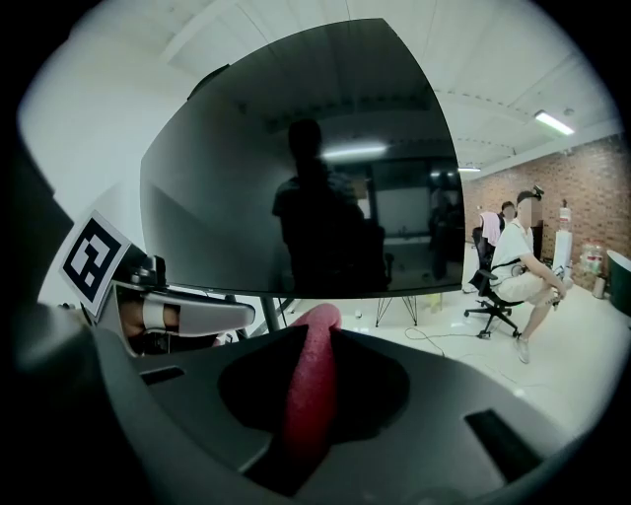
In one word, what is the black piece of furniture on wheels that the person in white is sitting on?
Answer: Chair
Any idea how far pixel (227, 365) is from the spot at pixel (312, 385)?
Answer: About 54 mm.
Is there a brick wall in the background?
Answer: Yes, there is.
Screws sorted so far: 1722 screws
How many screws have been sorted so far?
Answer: So far, 1722 screws have been sorted.
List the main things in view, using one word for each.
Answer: Screen, person, chair, marker, wall, light, floor
